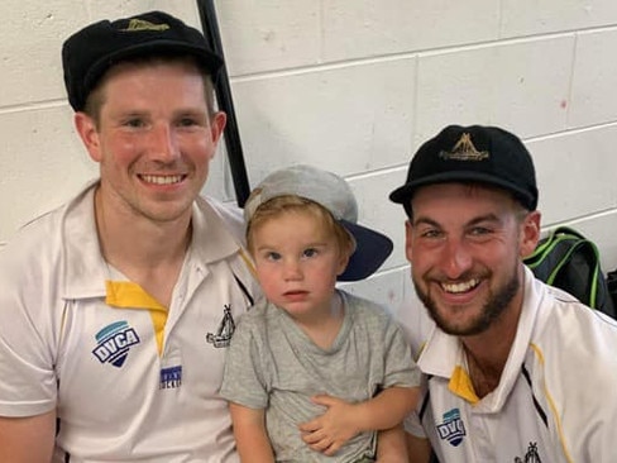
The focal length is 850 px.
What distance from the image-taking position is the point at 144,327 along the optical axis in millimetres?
1481

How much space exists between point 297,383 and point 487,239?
406 millimetres

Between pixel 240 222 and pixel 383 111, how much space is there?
0.46 meters

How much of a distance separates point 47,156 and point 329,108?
0.59m

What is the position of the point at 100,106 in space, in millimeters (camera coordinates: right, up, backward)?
(-335, 200, -1362)

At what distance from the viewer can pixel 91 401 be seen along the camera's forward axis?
1.48m

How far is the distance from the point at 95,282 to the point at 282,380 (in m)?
0.36

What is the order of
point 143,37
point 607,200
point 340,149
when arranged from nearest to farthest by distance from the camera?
point 143,37 → point 340,149 → point 607,200

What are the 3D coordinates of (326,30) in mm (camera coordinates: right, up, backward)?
(38, 414, -1748)

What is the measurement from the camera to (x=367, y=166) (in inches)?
74.9

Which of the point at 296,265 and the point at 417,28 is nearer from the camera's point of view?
the point at 296,265

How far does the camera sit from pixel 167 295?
1.52 metres

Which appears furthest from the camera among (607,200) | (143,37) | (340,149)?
(607,200)

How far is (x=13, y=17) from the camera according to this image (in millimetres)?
1462

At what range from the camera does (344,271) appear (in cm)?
153

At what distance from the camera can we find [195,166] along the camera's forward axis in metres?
1.41

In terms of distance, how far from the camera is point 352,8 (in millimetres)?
1762

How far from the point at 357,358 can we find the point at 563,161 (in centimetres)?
100

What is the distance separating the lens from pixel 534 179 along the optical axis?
4.64ft

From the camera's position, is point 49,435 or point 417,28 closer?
point 49,435

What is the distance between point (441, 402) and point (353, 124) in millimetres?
644

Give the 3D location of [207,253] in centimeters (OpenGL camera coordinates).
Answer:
(-18, -4, -156)

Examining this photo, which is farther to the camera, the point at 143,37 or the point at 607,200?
the point at 607,200
